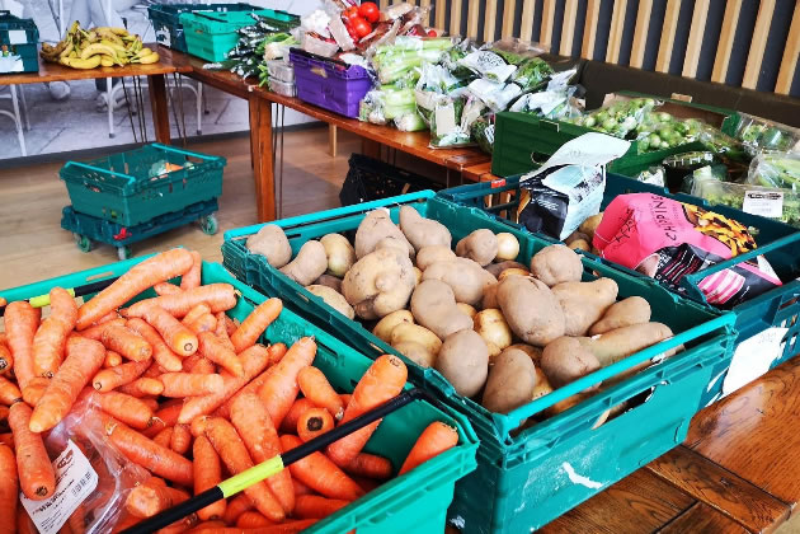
Depth to the carrot at (262,443), please. [m] Round it. -> Roughly 1.1 metres.
Depth-wise, which is further back, the potato at (379,284) or the point at (456,212)? -> The point at (456,212), it's more distant.
Depth comparison between the teal crate at (554,435) and the pile of potato at (471,305): which is farther? -> The pile of potato is further away.
Is the point at (446,425) more distant from the camera than 0.5 metres? Yes or no? -> yes
Can you tell how far the point at (196,305) is from the camera? [m] Round it. -> It's 1.3 metres away.
Give the depth of the point at (122,359) relative to the camera. [m] Round it. -> Maybe 1.3 metres.
The carrot at (262,443) to the teal crate at (554,435), how far? [m] Round it. -> It comes to 0.3 metres.
